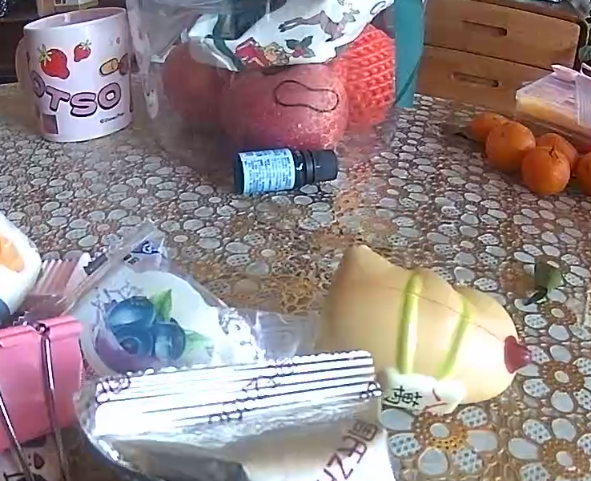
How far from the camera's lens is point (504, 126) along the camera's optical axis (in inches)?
15.74

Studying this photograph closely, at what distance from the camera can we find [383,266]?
0.669 feet

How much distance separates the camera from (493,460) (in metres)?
0.19

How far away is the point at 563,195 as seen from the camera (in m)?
0.38

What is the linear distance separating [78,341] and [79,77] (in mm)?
295

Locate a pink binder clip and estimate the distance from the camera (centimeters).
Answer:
[7,381], 15.1 centimeters

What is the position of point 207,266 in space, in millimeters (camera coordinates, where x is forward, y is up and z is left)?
(290, -12, 43)

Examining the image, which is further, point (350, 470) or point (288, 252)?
point (288, 252)

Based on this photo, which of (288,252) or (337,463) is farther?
(288,252)

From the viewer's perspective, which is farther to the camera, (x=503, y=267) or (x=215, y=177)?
(x=215, y=177)

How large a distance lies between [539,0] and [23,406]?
1668 mm

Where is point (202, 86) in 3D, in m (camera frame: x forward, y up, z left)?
(0.394, 0.106, 0.062)

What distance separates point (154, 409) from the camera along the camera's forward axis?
0.12 meters

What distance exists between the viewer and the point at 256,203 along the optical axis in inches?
13.61

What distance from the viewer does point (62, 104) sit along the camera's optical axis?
0.42 metres

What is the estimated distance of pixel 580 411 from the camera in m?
0.21

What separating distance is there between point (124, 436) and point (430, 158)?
1.120 ft

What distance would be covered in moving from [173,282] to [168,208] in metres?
0.15
